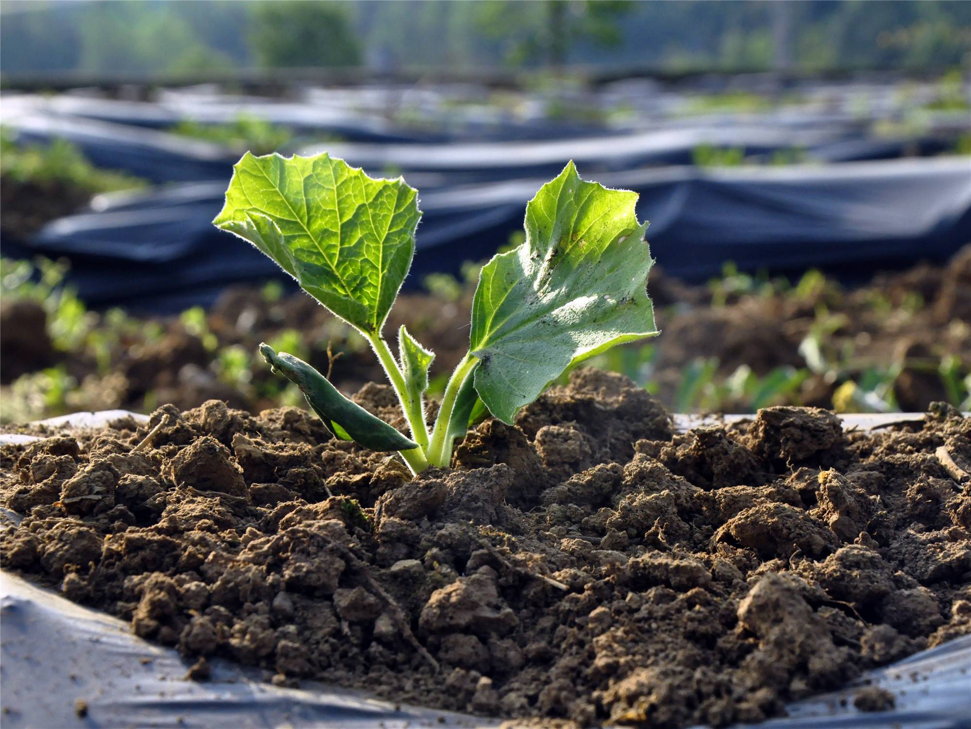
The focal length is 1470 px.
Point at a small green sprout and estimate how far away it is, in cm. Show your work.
Location: (508, 300)
Endpoints: (216, 222), (655, 327)
Size in pixels = √((655 − 216)² + (327 − 222)²) = 451 px
Real size ≈ 13.3 cm
Distance = focal length × real size ÷ size in pixels = 1470 × 13.3 ÷ 451 = 43.4 cm
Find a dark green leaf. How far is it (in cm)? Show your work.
Location: (337, 406)
Endpoints: (259, 348), (409, 449)
Size in pixels = √((409 − 259)² + (449 − 348)²) = 181 px
Real size ≈ 5.1 cm
Distance = focal length × real size ÷ size in pixels = 1470 × 5.1 ÷ 181 = 41.4 cm
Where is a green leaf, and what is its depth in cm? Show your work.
Location: (559, 290)
Endpoints: (489, 411), (623, 191)
Size in pixels = √((623 − 489)² + (411 − 191)²) = 258 px
Real size ≈ 7.5 cm
Distance = focal length × real size ÷ size in pixels = 1470 × 7.5 ÷ 258 = 42.7 cm
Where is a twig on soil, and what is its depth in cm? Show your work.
Location: (388, 602)
Endpoints: (335, 541), (438, 670)
Size in pixels = √((438 − 335)² + (670 − 541)²) = 165 px
Real size ≈ 4.2 cm
Distance = focal length × real size ÷ size in pixels = 1470 × 4.2 ÷ 165 = 37.4 cm
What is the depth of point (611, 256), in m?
0.425
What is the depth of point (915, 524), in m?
0.419
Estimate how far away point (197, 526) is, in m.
0.403
